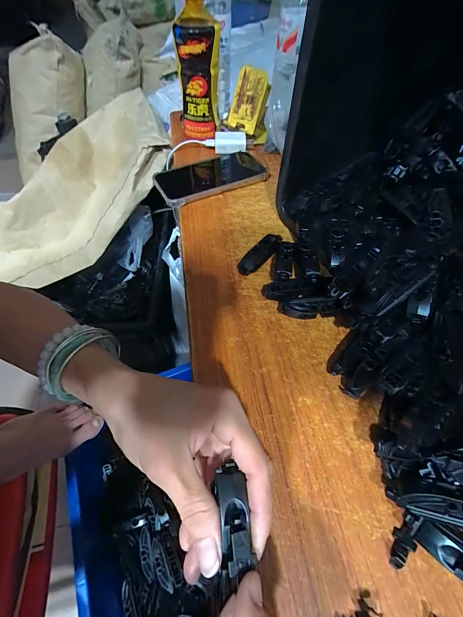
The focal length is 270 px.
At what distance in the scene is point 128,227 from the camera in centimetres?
78.4

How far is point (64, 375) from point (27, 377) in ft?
1.65

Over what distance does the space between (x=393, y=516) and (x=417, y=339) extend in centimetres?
13.5

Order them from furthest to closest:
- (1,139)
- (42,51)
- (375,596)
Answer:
(1,139) → (42,51) → (375,596)

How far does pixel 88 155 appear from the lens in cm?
70.1

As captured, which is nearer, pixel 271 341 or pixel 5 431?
pixel 271 341

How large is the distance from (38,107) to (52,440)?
1297 mm

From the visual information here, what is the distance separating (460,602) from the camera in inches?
6.72

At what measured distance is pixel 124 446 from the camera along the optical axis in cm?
15.0

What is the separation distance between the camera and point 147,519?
1.633 feet

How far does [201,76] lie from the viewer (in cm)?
41.7

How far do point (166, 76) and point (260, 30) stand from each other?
0.44 meters

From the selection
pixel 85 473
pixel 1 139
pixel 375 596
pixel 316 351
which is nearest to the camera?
pixel 375 596

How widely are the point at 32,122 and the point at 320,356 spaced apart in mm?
1474

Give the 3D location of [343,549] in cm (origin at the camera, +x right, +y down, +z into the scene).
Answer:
(7.5, 16.3, 18.5)

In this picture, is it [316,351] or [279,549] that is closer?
[279,549]

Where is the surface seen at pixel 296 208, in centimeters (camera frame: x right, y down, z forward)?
(7.8, -12.1, 33.0)

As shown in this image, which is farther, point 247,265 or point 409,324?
point 247,265

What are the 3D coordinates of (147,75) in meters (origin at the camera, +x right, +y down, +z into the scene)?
(-0.350, -0.968, 1.140)

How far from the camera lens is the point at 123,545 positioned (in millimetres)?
480

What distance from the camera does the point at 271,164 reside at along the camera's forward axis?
466 mm

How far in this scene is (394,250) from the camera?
25.9 centimetres

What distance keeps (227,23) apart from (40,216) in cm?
56.4
